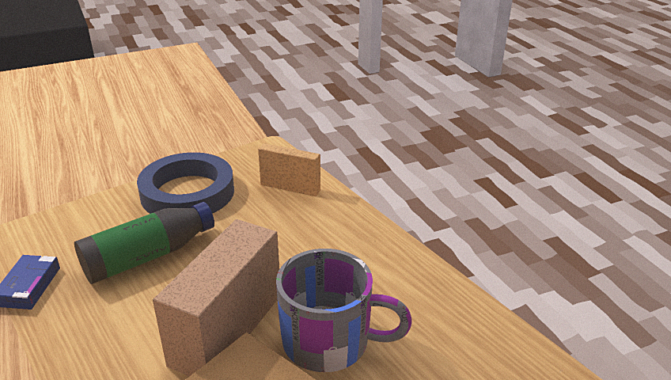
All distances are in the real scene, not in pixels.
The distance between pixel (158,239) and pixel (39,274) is 11.7 cm.
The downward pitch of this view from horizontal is 34°.
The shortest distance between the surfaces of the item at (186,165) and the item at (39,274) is 11.7 cm.
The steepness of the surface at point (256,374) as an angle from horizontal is 0°.
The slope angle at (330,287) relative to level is 88°.
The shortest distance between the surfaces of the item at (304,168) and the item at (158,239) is 9.8 cm.
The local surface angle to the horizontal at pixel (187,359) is 90°.
